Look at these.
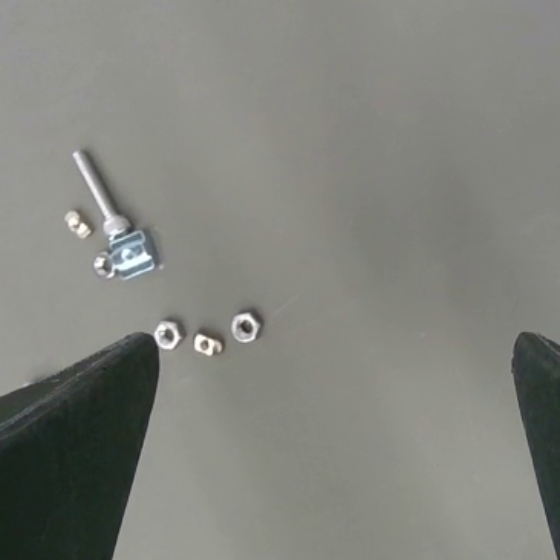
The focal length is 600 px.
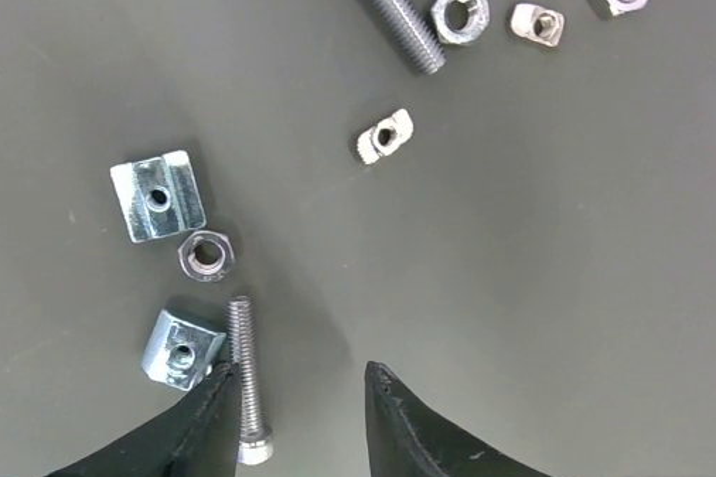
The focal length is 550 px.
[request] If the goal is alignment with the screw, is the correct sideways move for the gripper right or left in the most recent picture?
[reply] Left.
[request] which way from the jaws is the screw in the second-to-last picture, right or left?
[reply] Left.
